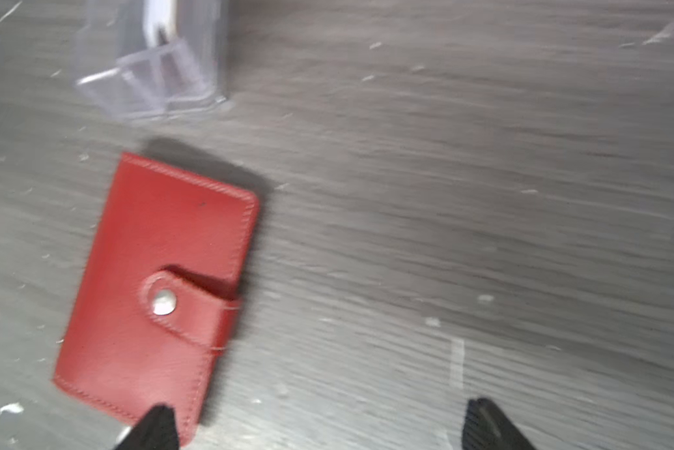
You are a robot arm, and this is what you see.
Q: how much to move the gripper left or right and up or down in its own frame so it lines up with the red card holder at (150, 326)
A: Shift 7.3 centimeters left and 5.5 centimeters down.
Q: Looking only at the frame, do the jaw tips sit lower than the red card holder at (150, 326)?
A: Yes.
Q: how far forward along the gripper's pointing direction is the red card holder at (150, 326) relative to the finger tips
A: Around 8.0 centimeters to go.
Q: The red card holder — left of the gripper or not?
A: Yes.
